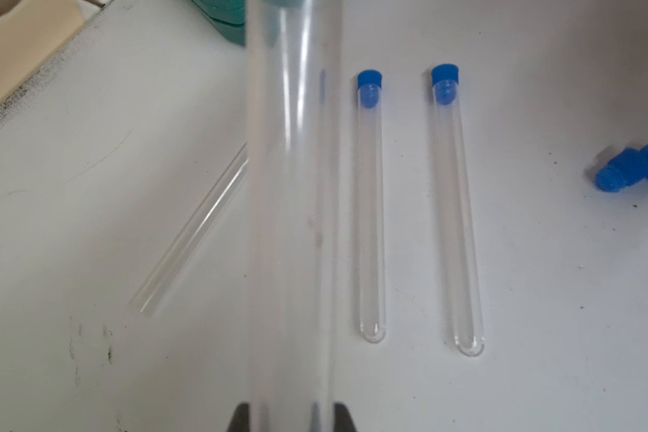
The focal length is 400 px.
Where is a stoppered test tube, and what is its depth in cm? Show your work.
Location: (451, 189)
Edge pixels: (440, 66), (468, 355)
Span in the image = sqrt((468 - 440)^2 + (355 - 66)^2) = 290 px
True span ≈ 16.1 cm
Depth = focal length * true span / span in the image = 400 * 16.1 / 290 = 22.2 cm
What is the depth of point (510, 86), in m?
0.250
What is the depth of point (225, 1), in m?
0.280
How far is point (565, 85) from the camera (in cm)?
24.1
